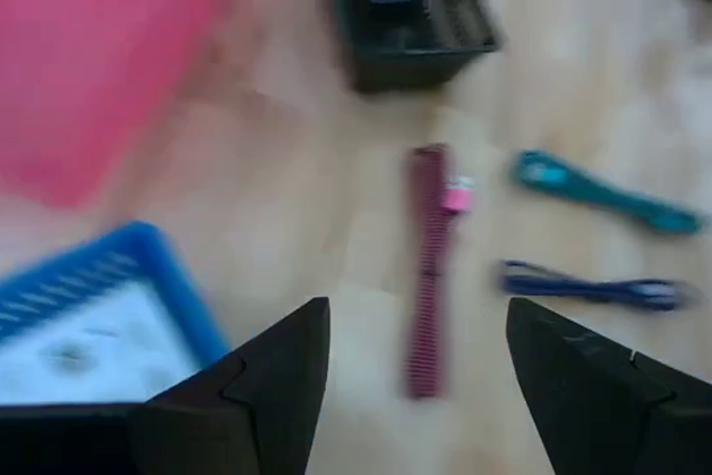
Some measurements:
Prompt: Is the black basket at <412, 40> still farther away than 70 centimetres along the line the tool tip is pointing?
Response: No.

Prompt: Is the blue basket at <128, 256> still farther away than 6 centimetres along the line the tool tip is pointing?
Response: Yes.

Prompt: The gripper needs to line up with the blue basket at <128, 256>; what side-to-side move does that take in cm?
Response: Left: 12.6 centimetres.

Prompt: Gripper-frame vertical error to the black basket at <412, 40> in cm?
Response: Up: 9.0 centimetres.

